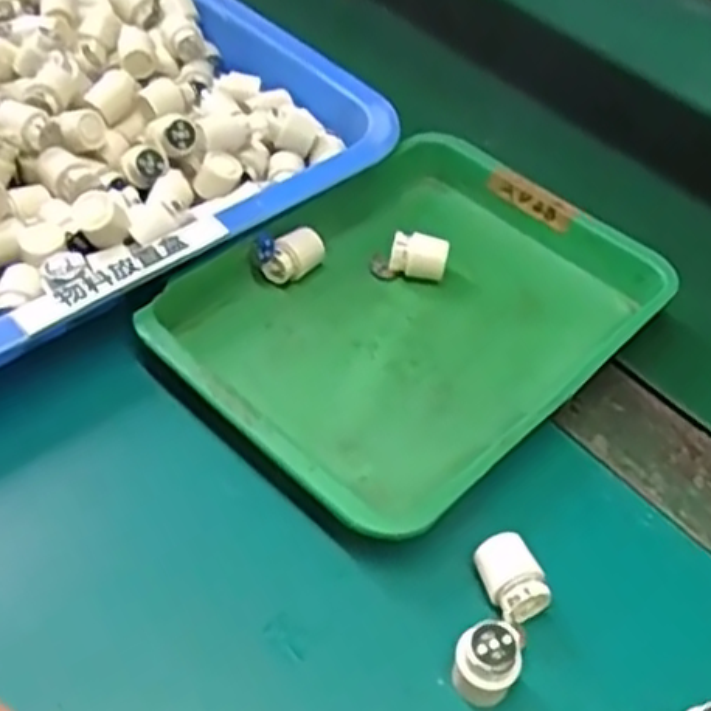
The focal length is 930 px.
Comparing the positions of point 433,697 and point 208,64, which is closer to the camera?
point 433,697

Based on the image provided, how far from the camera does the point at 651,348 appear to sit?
1.469ft

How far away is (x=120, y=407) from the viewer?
0.40 metres

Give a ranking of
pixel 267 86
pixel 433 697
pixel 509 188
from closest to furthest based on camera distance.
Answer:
pixel 433 697 < pixel 509 188 < pixel 267 86

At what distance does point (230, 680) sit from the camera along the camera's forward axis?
1.062ft

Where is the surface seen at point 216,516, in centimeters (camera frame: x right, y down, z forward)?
(-5.3, 6.1, 36.1)

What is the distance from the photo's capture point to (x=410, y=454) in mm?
390

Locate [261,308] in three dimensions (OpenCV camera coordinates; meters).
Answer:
(-0.044, -0.023, 0.440)

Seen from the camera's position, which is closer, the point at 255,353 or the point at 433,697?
the point at 433,697

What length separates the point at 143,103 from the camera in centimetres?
48.8

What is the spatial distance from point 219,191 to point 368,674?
0.25 metres

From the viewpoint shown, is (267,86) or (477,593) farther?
(267,86)

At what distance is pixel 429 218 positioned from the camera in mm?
498

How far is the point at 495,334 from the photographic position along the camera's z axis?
44.1 cm

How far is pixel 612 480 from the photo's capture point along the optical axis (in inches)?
15.52

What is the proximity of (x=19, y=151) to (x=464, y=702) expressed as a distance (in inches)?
12.50

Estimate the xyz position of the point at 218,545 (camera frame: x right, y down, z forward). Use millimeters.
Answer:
(-51, 71, 353)

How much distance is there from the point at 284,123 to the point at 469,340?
0.508 feet

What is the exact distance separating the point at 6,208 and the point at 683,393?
1.073ft

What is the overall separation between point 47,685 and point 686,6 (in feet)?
2.48

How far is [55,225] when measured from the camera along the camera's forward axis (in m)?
0.43

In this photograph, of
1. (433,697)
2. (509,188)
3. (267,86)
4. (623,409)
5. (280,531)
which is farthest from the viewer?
(267,86)

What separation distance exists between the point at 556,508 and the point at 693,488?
0.06 metres
